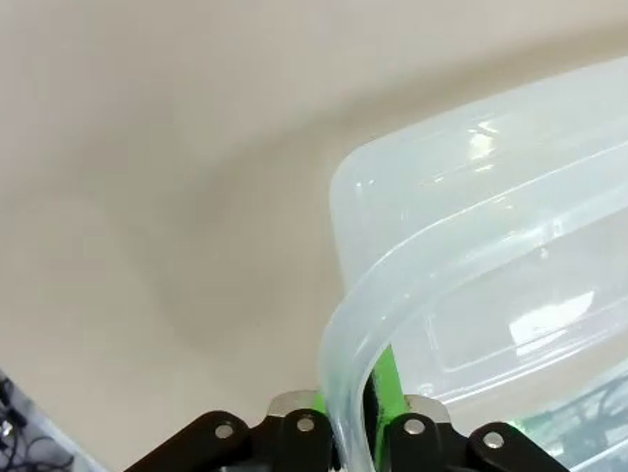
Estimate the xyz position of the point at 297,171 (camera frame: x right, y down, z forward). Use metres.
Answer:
(-0.006, -0.024, 0.189)

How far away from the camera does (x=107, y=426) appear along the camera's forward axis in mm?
239

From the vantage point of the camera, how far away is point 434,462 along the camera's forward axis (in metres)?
0.096

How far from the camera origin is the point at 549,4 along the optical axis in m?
0.170

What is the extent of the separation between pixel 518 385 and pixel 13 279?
0.253 metres

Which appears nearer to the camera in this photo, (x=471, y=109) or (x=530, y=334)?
(x=471, y=109)

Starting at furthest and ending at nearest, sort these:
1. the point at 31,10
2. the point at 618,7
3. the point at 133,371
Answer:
the point at 133,371 → the point at 618,7 → the point at 31,10

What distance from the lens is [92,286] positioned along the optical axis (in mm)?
199

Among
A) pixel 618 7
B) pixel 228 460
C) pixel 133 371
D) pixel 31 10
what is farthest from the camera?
pixel 133 371

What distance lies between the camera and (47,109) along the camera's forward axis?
0.527 ft

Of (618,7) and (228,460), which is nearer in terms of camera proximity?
(228,460)

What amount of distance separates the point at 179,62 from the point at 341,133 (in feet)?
0.209

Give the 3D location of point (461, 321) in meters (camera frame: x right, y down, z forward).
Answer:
(0.067, 0.039, 0.224)

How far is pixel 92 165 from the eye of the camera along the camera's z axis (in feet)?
0.571

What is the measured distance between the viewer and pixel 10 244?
0.183m

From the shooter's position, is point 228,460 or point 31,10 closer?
point 228,460

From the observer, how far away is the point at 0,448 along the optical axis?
128.9 cm

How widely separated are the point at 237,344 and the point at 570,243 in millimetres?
159

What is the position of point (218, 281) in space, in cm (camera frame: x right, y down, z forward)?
(-3.9, 1.8, 20.7)

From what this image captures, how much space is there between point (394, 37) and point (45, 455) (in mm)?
1765

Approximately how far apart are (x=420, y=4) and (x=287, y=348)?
0.513ft

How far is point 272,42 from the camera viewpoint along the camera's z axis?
0.540 ft

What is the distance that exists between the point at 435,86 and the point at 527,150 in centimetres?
4.3
